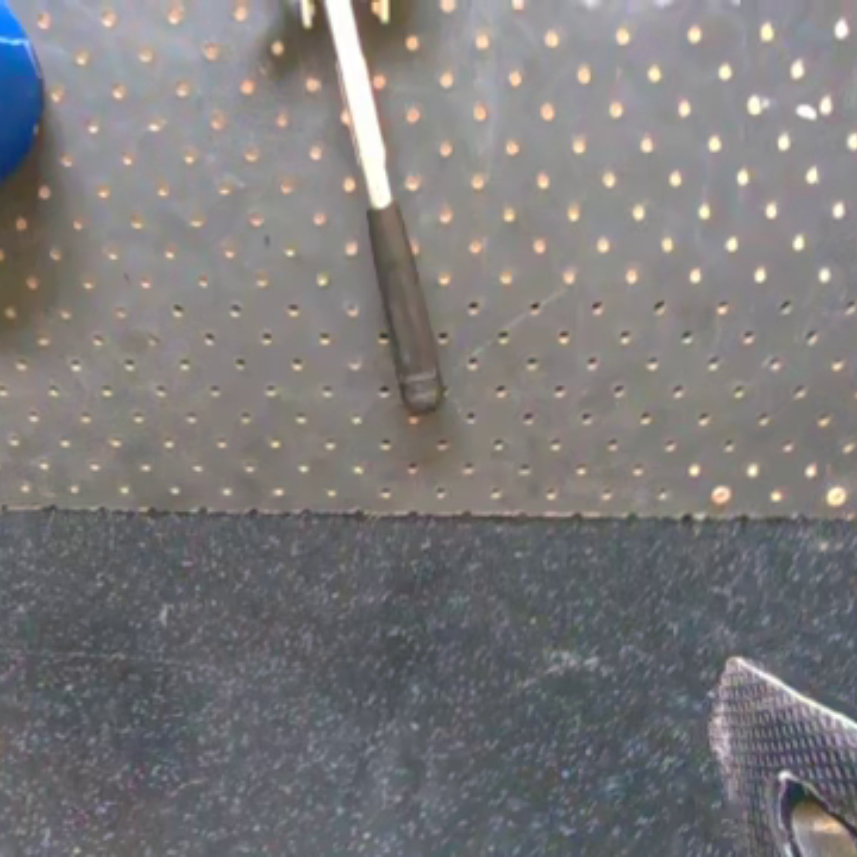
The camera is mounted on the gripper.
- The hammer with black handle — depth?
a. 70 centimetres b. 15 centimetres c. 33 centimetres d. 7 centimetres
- c
